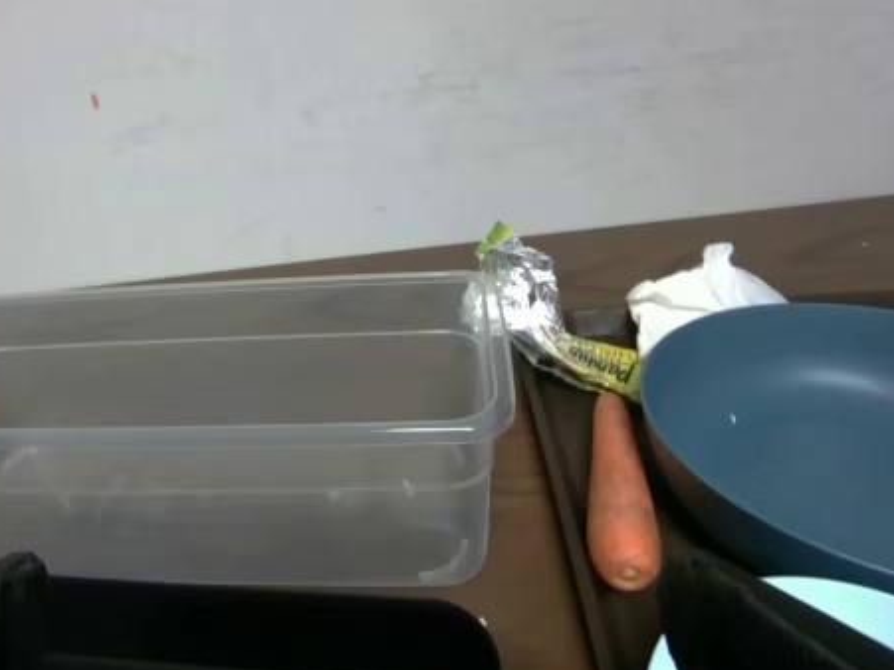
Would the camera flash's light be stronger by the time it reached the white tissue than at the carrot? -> no
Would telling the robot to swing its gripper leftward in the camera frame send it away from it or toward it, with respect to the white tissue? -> away from it
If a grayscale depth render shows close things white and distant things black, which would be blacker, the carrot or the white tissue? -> the white tissue
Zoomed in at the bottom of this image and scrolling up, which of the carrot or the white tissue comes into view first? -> the carrot
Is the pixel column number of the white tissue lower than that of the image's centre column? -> no
